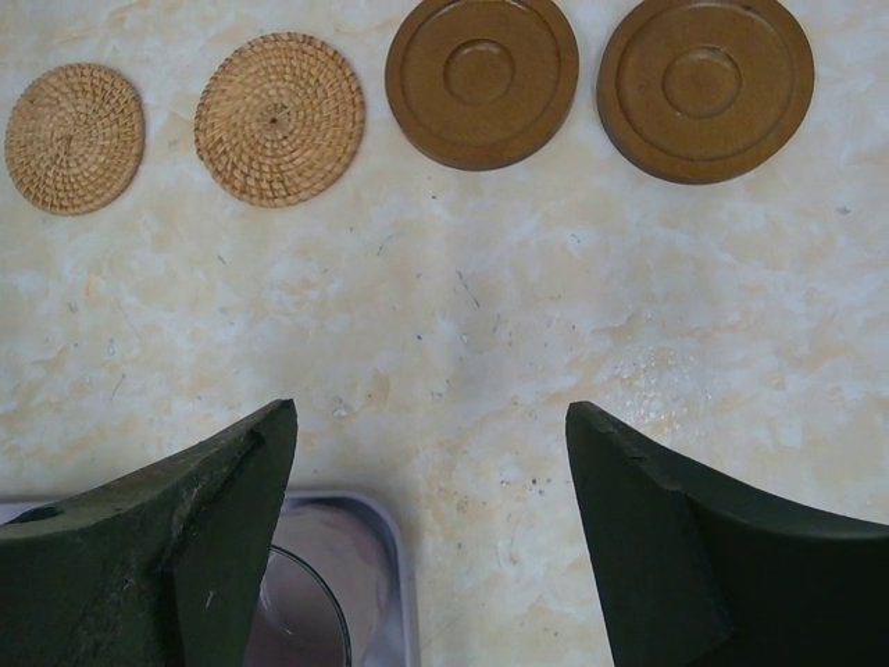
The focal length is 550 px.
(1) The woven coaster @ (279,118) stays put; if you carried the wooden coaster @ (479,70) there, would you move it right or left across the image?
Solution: left
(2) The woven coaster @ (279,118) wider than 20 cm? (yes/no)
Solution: no
